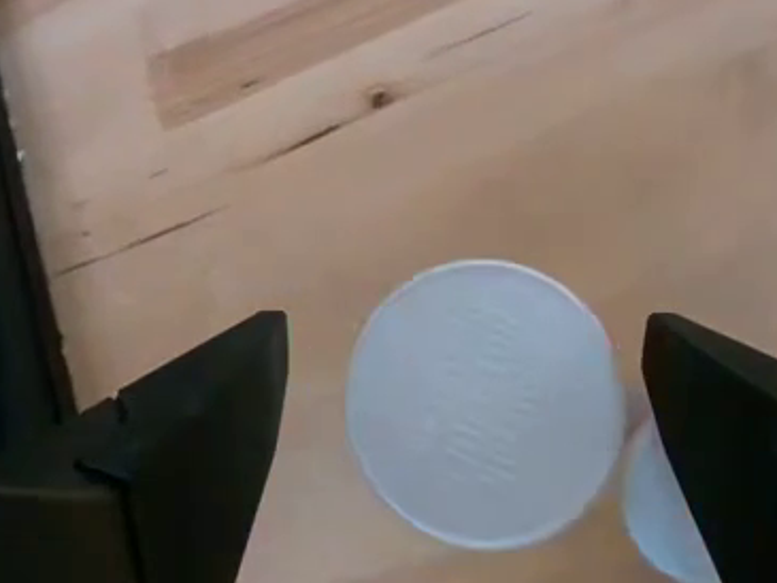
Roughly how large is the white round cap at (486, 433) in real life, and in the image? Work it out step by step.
Actual size ≈ 4.2 cm
Opposite edges: (486, 262), (486, 547)
Size in pixels = 547 - 262 = 285 px
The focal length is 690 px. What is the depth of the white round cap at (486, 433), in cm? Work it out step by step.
Depth = focal length × actual size / size in pixels = 690 × 4.2 / 285 = 10.2 cm
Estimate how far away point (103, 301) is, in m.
0.21
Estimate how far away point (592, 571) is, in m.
0.17
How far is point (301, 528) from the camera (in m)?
0.19
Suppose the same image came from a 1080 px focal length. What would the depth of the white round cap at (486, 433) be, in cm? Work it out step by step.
Depth = focal length × actual size / size in pixels = 1080 × 4.2 / 285 = 15.9 cm
